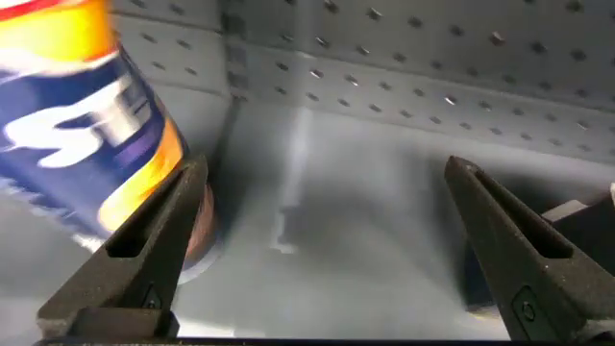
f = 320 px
Operator: From the camera, how far is the spot at pixel (543, 100), in inches?
Robot: 8
Operator: How distant is the spot at pixel (197, 293) from the spot at pixel (67, 15), in inches?
Robot: 6
Operator: Where along the depth axis is the spot at pixel (197, 293), counting from the camera, in inches?
Robot: 7
Operator: closest to cam between the spot at pixel (67, 15) and the spot at pixel (403, 68)?
Robot: spot at pixel (67, 15)
